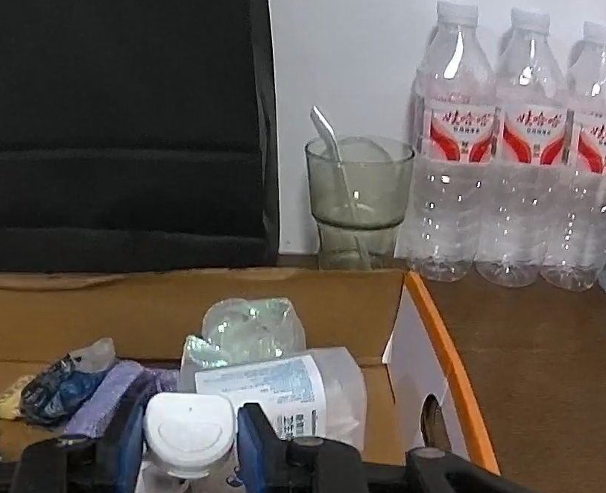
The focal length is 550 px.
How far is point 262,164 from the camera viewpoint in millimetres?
357

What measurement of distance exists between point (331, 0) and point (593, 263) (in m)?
0.32

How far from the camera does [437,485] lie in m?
0.08

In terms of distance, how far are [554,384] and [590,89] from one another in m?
0.23

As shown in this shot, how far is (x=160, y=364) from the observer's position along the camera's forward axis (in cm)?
34.3

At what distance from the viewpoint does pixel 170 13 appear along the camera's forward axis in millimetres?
322

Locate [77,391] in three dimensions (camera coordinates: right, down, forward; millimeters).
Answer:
(-116, 76, 266)

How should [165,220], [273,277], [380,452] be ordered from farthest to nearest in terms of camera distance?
[165,220]
[273,277]
[380,452]

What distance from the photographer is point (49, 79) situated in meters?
0.35

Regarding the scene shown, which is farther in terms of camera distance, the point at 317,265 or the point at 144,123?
the point at 317,265

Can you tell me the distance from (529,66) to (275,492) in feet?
1.31

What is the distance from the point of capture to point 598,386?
0.34 meters

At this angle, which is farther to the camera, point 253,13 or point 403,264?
point 403,264

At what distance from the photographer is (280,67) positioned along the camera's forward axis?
0.45 m

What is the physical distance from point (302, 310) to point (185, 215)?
0.11 metres

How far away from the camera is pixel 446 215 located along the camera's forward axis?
437 millimetres

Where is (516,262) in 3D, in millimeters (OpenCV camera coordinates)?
(189, 12, 464)
